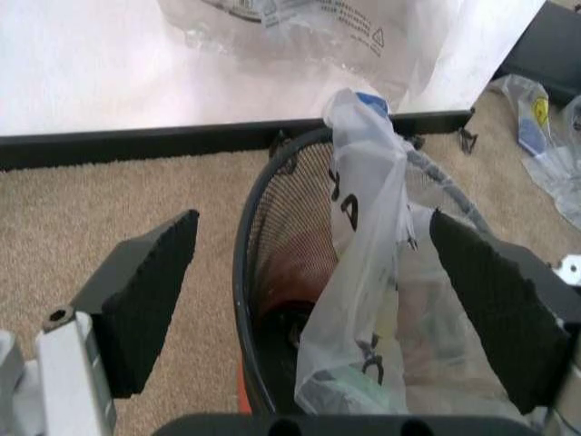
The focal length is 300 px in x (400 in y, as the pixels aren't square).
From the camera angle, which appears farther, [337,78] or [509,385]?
[337,78]

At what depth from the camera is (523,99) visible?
81.4 centimetres

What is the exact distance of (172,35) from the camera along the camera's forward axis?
391 millimetres

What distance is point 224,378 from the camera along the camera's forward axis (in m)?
0.401

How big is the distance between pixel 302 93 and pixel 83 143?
0.356m

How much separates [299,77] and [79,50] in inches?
12.17

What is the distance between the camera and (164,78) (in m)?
0.426

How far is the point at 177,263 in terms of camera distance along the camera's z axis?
107mm

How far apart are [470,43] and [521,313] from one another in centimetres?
62.8

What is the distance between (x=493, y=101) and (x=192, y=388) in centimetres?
96.7

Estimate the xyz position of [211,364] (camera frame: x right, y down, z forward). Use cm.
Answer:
(-10.5, 15.0, 40.3)

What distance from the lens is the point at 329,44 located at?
40.2 cm

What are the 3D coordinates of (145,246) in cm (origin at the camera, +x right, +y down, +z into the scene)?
(-4.5, 0.7, 9.2)

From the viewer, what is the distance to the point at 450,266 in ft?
0.368

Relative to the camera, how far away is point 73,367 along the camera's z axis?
62 millimetres

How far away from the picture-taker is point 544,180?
0.746m

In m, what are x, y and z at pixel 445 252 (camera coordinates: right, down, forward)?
(0.061, 0.010, 0.115)

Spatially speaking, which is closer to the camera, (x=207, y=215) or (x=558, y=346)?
(x=558, y=346)

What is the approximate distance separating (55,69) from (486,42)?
729 millimetres

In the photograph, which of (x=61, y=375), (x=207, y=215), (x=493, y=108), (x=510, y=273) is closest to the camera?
(x=61, y=375)

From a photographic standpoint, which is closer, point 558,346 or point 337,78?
point 558,346

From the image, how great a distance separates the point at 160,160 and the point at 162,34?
0.174 metres

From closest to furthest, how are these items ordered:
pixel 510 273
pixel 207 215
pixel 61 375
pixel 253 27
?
pixel 61 375 → pixel 510 273 → pixel 253 27 → pixel 207 215
